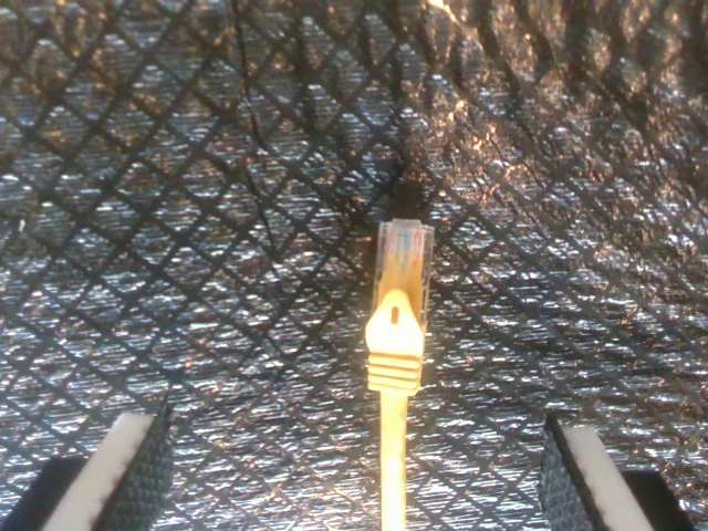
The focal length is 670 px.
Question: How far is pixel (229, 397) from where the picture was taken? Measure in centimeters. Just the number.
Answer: 15.5

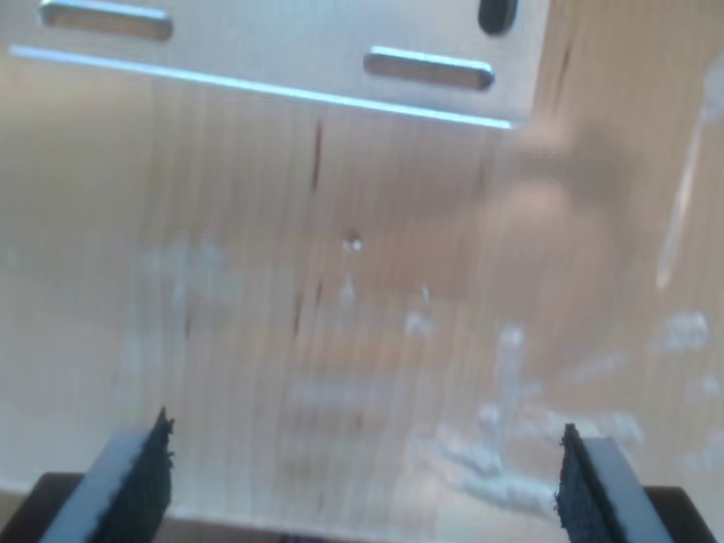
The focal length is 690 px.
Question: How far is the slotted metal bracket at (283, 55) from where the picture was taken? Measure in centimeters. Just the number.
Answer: 16.6

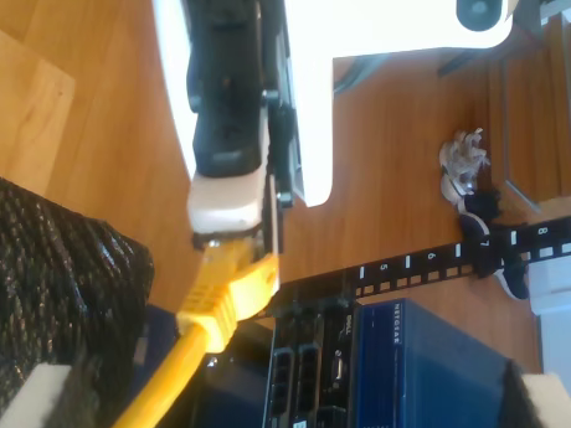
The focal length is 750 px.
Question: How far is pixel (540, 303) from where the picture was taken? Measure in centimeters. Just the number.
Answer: 316.4

